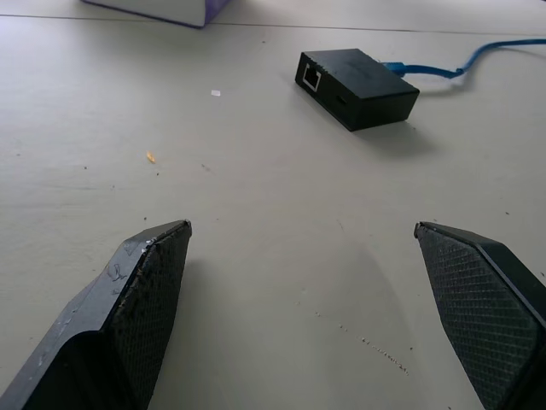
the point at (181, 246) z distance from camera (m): 0.096
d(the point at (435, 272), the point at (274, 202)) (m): 0.065
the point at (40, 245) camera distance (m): 0.105
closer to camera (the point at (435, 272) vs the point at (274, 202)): point at (435, 272)
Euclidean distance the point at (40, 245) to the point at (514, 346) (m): 0.127
